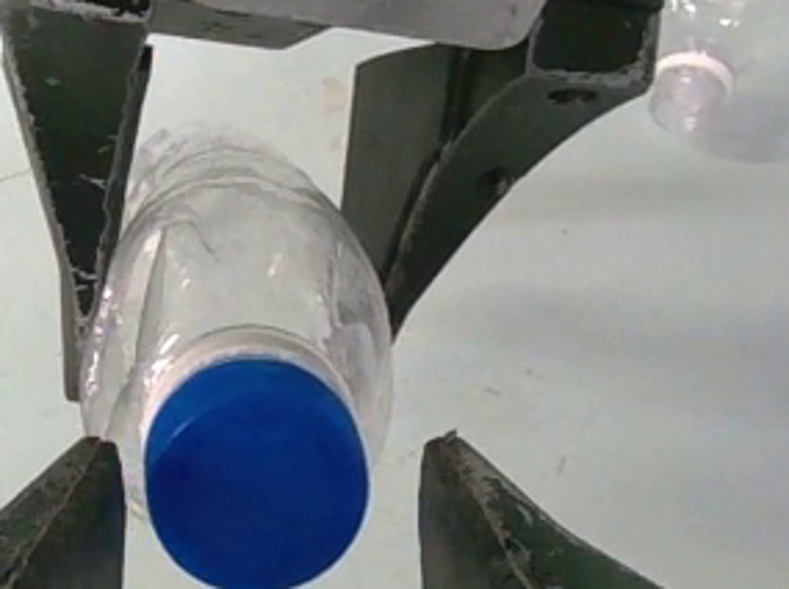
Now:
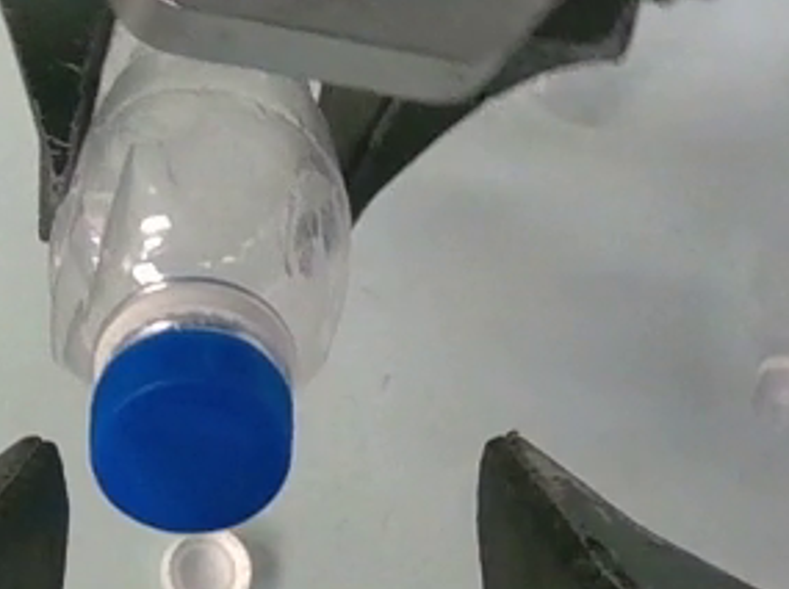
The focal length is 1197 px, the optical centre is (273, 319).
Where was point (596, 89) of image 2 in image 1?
[758, 124]
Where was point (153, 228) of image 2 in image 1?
moved
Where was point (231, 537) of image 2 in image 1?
out of view
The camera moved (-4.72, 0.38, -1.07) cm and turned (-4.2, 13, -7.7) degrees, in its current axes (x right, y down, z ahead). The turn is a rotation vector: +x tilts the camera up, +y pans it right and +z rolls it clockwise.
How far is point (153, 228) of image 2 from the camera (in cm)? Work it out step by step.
In image 1: it moved, so can't triangulate
Depth ≈ 19.3 cm
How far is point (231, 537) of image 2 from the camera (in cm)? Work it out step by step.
In image 1: out of view, so can't triangulate
Depth ≈ 43.4 cm
